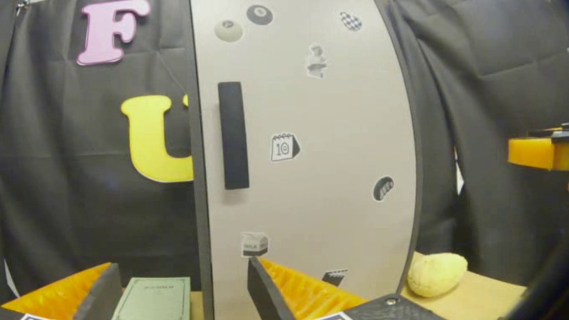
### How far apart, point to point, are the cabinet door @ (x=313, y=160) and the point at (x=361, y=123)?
10.5 cm.

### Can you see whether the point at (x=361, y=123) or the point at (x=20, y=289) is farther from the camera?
The point at (x=20, y=289).

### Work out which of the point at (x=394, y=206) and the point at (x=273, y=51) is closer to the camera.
The point at (x=273, y=51).

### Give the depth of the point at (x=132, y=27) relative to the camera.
77.7 cm.

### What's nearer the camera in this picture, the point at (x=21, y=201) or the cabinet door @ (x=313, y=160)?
The cabinet door @ (x=313, y=160).

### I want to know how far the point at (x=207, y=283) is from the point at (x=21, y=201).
79.5 cm.

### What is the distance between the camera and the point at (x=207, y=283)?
35.0 cm.

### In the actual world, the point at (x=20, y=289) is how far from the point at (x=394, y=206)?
123.9 cm.

